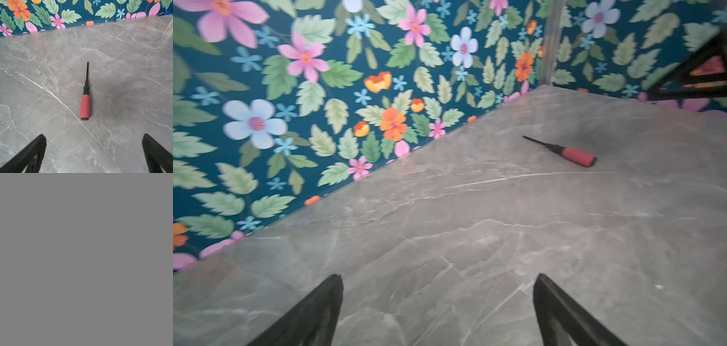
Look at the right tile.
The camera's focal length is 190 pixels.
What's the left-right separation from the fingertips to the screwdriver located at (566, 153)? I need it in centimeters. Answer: right: 26.7 cm
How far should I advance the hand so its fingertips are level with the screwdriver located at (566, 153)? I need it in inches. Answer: 12.3 in
